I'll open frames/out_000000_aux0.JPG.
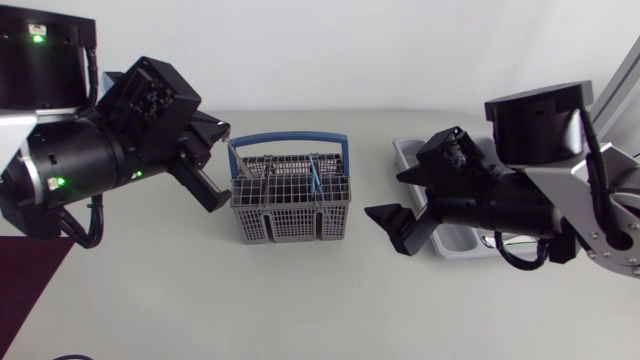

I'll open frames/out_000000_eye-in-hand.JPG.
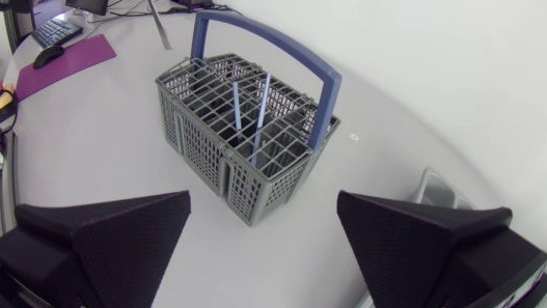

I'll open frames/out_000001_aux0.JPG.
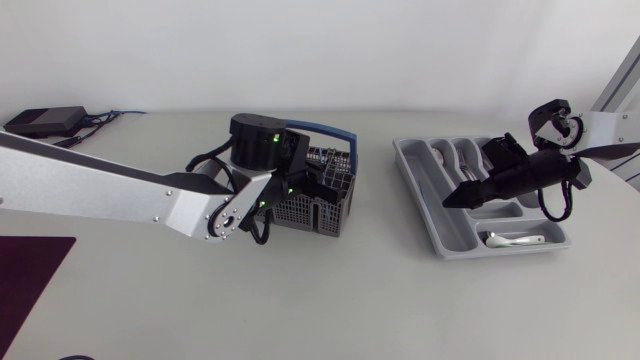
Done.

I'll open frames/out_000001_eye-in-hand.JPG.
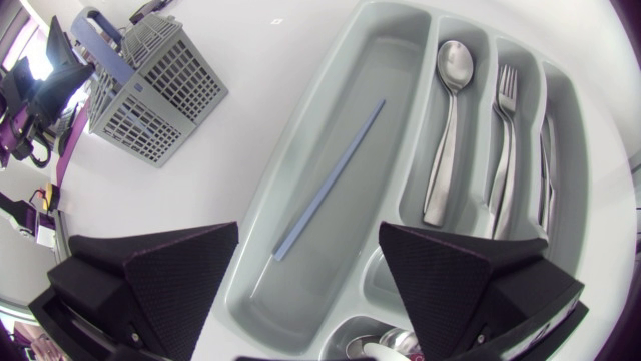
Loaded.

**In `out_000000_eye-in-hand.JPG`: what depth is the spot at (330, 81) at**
approx. 194 mm

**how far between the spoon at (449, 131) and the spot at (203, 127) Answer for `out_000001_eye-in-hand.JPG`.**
approx. 273 mm

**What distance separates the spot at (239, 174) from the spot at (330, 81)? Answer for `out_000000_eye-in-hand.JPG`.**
approx. 135 mm

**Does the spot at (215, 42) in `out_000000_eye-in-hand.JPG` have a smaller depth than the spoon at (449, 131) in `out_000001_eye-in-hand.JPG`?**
no

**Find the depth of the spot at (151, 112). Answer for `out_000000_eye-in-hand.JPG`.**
approx. 406 mm

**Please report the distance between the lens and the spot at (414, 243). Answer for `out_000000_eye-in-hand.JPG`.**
approx. 54 mm

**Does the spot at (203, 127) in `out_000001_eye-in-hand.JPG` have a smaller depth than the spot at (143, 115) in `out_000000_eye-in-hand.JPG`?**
yes

